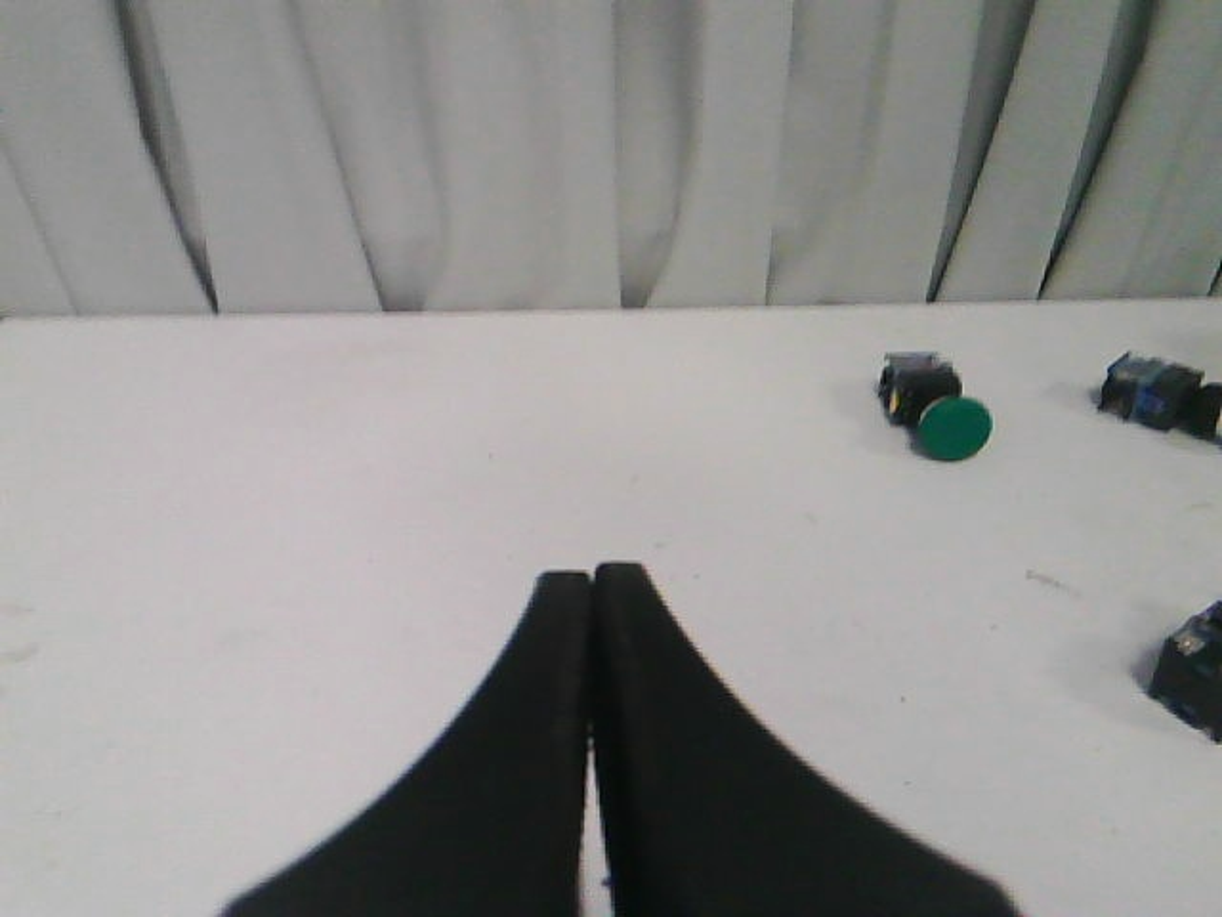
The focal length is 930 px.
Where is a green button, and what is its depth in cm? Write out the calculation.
Pixel: (957, 425)
Edges: (917, 428), (990, 428)
Apparent size = 990 - 917 = 73 px
Real size: about 3.7 cm
Distance from the camera = focal length * real size / apparent size = 930 * 3.7 / 73 = 47.1 cm
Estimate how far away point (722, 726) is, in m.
0.081
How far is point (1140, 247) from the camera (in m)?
0.661
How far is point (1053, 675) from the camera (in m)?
0.385
